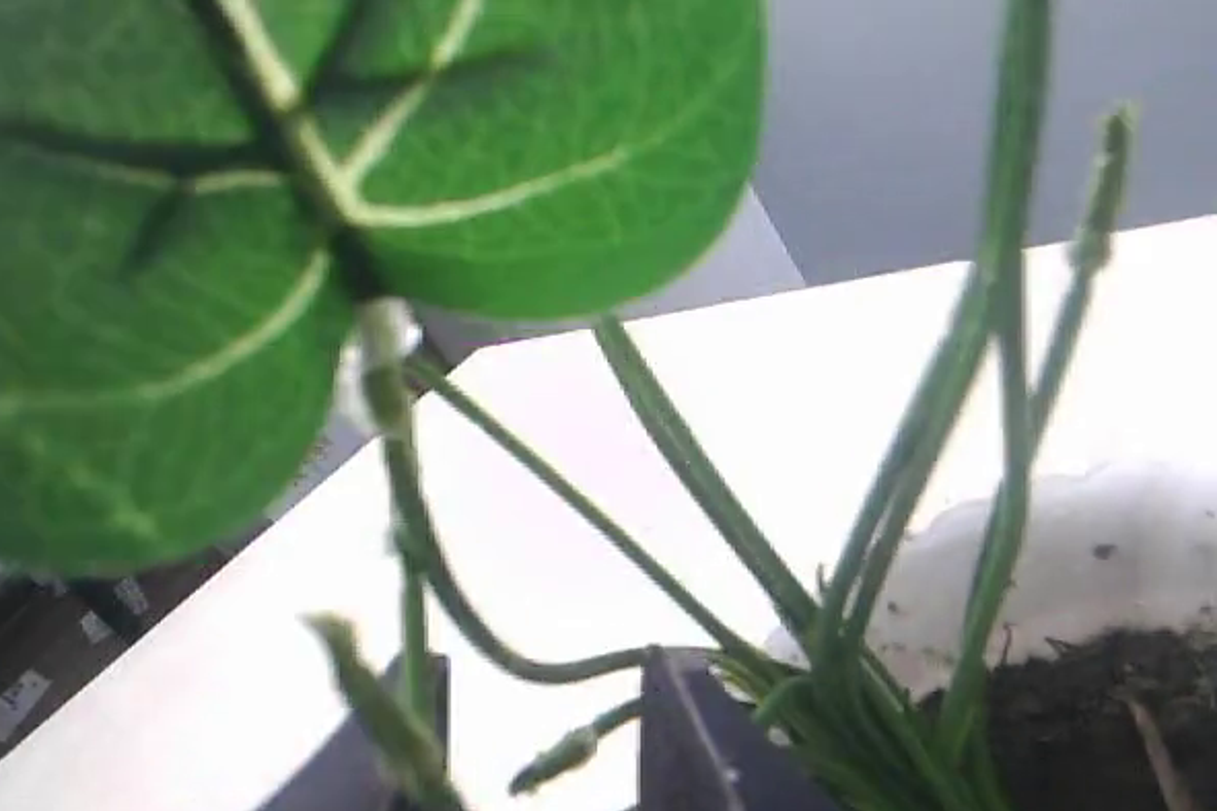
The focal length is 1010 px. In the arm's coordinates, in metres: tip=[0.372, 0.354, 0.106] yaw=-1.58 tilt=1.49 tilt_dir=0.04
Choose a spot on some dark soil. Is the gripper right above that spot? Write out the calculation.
Dark soil: pixel (1115, 783)
Where the gripper would land: below the image
Gap right in the image ≈ 0.056 m
Gap up in the image ≈ 0.032 m
Image right, in the arm's axes = (cos(yaw), sin(yaw)) = (cos(-1.58), sin(-1.58)) = (-0.009, -1.000)
Image up, in the arm's axes = (-sin(yaw), cos(yaw)) = (1.000, -0.009)
Move = gap right × image right + gap up × image up = 0.056 × (-0.009, -1.000) + 0.032 × (1.000, -0.009) = (0.031, -0.056) m
Goal = tip + move = (0.372, 0.354) + (0.031, -0.056) = (0.403, 0.298) m
Length of the move = √(0.031² + (-0.056)²) = 0.064 m
Lined up (within 0.02 m)? 0.064 ≥ 0.02, so no
